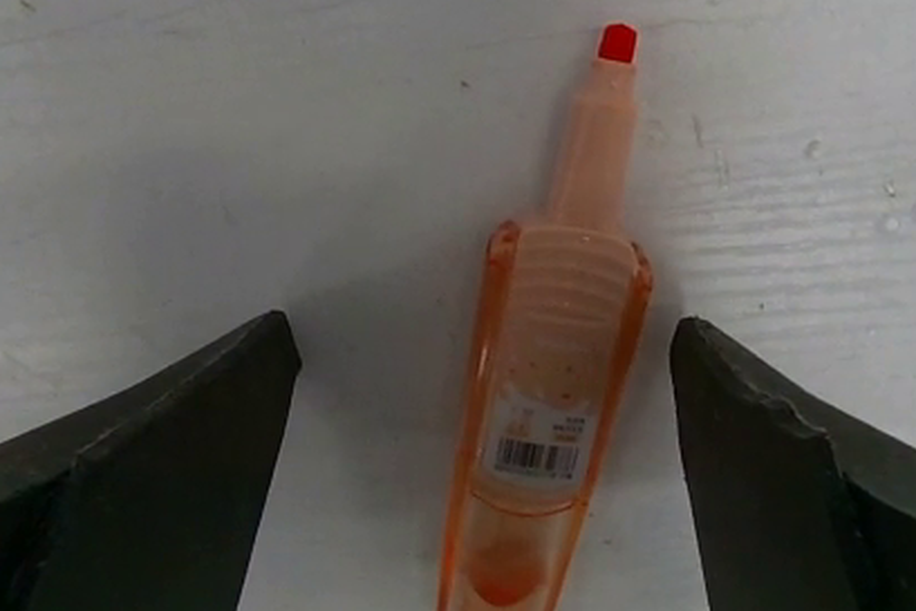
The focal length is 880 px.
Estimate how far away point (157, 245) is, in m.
0.145
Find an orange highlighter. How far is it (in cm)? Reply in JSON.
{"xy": [565, 280], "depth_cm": 13.6}
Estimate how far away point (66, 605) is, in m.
0.076
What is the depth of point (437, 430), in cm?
15.7
